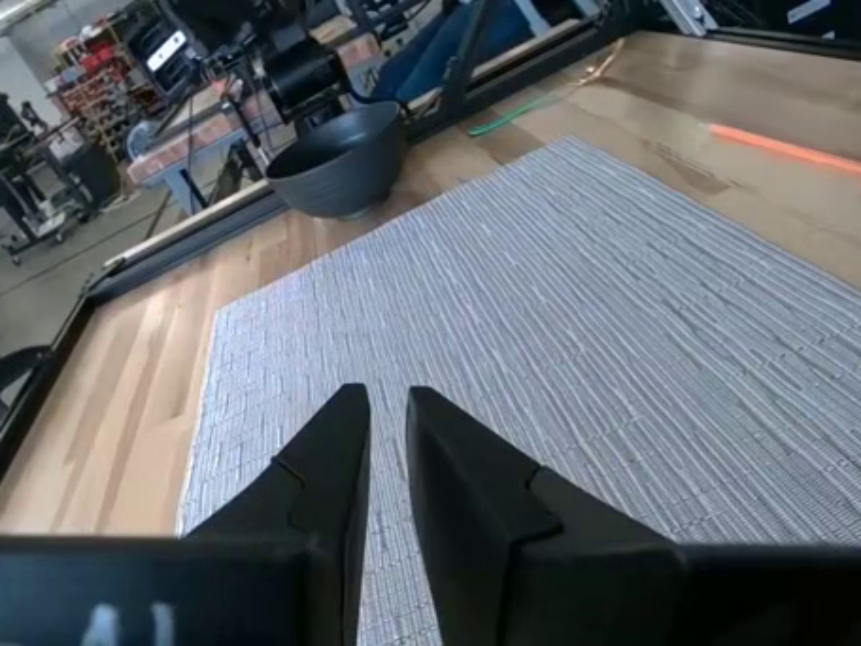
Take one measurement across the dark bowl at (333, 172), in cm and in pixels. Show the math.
Real size ≈ 12.9 cm
Edges: (286, 199), (403, 134)
Size in pixels = √((403 − 286)² + (199 − 134)²) = 134 px
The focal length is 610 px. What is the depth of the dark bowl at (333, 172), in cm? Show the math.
Depth = focal length × real size / size in pixels = 610 × 12.9 / 134 = 58.7 cm
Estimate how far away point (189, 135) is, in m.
1.80
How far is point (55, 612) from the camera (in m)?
0.04
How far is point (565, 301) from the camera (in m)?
0.36
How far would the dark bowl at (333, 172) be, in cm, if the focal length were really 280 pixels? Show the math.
Depth = focal length × real size / size in pixels = 280 × 12.9 / 134 = 27.0 cm
